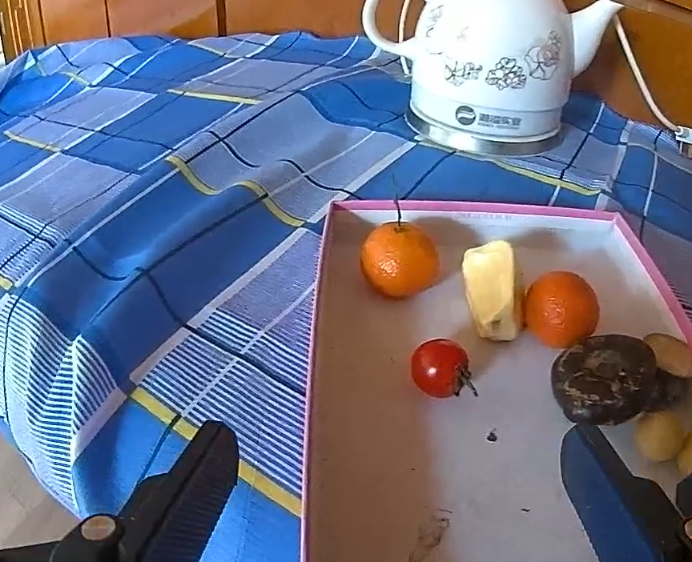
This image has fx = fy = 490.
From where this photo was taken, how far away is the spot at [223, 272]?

11.3in

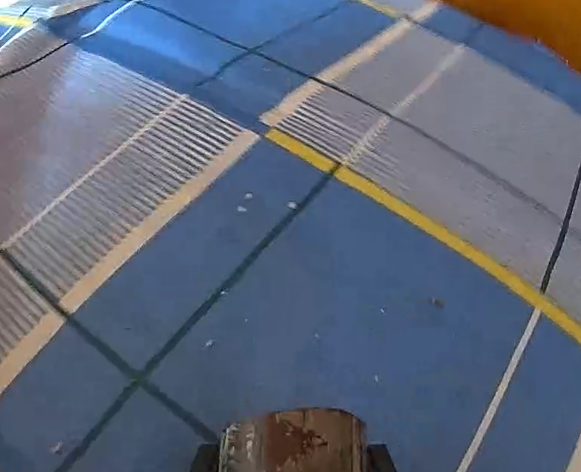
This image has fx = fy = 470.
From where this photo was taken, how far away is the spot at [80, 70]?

8.5in

